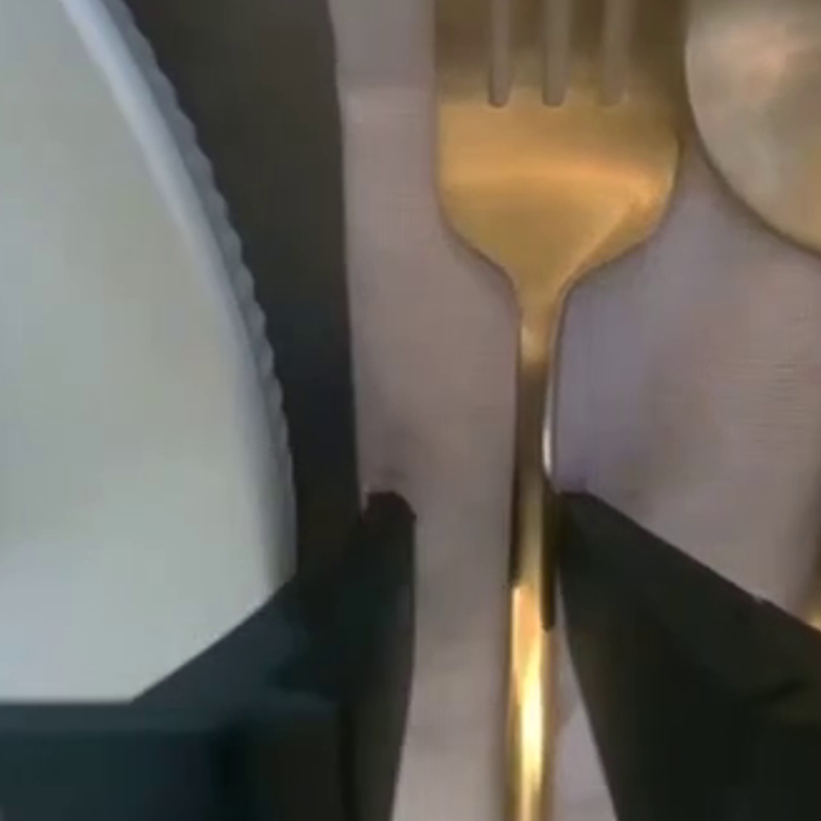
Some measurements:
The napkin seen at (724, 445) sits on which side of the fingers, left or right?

It's right for the napkin seen at (724, 445).

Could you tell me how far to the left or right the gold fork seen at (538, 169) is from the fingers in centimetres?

Best guess: 0.2 cm to the right.

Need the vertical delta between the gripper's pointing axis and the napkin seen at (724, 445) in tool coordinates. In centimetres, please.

Approximately 1.7 cm up.

